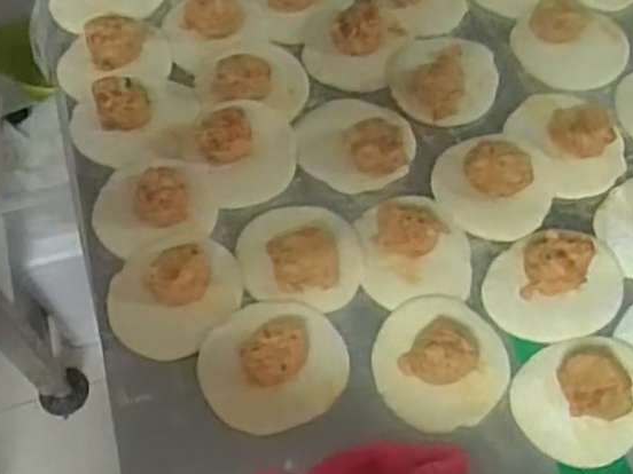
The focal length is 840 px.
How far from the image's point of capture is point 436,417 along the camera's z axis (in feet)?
1.759

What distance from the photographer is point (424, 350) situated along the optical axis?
52.6 cm

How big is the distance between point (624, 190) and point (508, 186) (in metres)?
0.088

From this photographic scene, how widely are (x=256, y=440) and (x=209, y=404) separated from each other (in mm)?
40

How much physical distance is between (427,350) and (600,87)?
0.270 m

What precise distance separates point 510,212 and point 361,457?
206 mm

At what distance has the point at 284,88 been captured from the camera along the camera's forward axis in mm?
661

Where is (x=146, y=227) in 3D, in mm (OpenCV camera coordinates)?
(-121, -7, 601)

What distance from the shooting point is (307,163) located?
2.102 ft

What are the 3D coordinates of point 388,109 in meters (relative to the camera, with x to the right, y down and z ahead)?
(0.055, -0.097, 0.642)

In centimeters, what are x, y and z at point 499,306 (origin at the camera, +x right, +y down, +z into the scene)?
(12.4, 4.7, 57.0)

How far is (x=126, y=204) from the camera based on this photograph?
607 millimetres

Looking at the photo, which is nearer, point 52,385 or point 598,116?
point 598,116

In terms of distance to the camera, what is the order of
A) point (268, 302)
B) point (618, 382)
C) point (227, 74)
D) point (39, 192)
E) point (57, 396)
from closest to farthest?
point (618, 382)
point (268, 302)
point (227, 74)
point (39, 192)
point (57, 396)

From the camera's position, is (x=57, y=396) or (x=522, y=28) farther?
(x=57, y=396)

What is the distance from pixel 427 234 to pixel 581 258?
103 mm

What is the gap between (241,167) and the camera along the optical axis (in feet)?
2.105

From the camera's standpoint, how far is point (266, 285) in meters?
0.580

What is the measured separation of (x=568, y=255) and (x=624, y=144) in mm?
115

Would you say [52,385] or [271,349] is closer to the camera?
[271,349]

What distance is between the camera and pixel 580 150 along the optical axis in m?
0.601

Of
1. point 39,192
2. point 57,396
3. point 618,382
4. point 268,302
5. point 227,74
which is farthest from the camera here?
point 57,396

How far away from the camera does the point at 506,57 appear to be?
666mm
